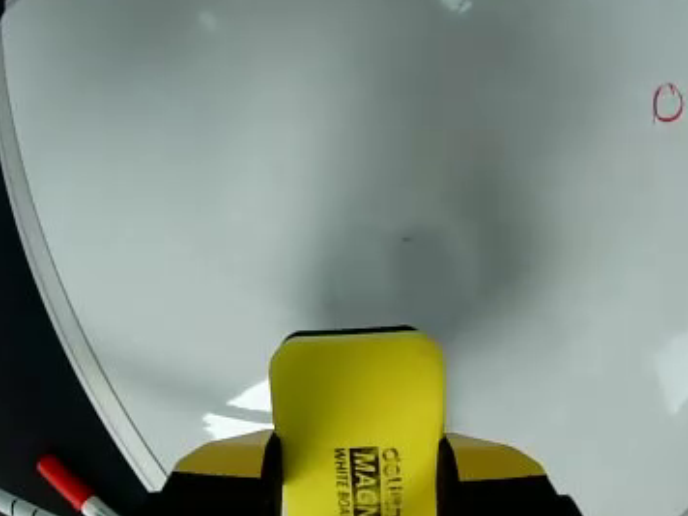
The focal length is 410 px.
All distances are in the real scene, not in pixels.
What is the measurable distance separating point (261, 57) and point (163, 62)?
0.054 meters

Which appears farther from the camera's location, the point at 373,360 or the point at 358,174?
the point at 358,174

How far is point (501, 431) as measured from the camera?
0.171 meters

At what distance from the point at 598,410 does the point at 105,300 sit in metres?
0.255

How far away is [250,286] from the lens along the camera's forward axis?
0.571ft

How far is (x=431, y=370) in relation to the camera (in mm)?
104

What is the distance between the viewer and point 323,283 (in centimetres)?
17.4

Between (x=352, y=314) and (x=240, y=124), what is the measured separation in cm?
10.0

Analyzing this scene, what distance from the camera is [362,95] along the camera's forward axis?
0.176 metres

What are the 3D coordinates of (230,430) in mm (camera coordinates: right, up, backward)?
(-53, -79, -172)

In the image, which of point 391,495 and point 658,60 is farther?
point 658,60

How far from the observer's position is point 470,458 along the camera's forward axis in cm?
8.2

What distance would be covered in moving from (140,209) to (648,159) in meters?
0.266

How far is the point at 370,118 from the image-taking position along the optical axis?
0.176m

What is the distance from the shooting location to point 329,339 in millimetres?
107

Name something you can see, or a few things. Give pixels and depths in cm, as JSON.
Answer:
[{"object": "eraser", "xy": [356, 457], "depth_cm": 9.6}, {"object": "red-capped marker", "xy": [66, 486], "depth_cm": 16.9}]

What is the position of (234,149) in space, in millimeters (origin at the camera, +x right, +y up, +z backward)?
(-50, 49, -176)
